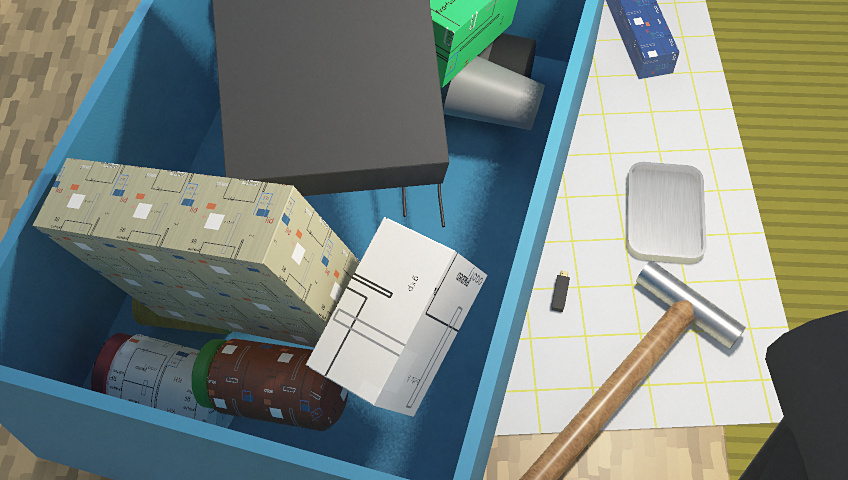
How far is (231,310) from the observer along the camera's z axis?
0.817 metres

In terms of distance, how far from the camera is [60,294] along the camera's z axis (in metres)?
0.863

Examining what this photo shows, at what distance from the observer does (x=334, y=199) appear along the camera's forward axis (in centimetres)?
104.8

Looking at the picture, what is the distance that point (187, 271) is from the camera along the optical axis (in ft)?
2.467

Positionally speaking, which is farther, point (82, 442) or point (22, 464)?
point (22, 464)

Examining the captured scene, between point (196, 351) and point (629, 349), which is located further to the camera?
point (629, 349)

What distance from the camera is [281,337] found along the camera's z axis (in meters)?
0.847

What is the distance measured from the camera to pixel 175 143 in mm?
1021

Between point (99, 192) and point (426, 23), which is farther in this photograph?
point (426, 23)

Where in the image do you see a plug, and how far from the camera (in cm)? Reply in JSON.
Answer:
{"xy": [560, 291], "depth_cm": 98.4}

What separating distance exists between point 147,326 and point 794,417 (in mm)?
739

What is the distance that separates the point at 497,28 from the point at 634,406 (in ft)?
1.290

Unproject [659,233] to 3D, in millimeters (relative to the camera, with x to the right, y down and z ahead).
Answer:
(243, -7, 1022)

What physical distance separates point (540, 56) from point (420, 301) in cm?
50.6

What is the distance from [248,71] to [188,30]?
0.667ft

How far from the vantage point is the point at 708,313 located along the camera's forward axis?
949 millimetres

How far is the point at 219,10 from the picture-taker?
829mm

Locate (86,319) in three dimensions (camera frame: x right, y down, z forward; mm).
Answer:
(-313, 74, 921)

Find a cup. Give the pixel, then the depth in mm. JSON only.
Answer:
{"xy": [493, 95], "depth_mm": 980}
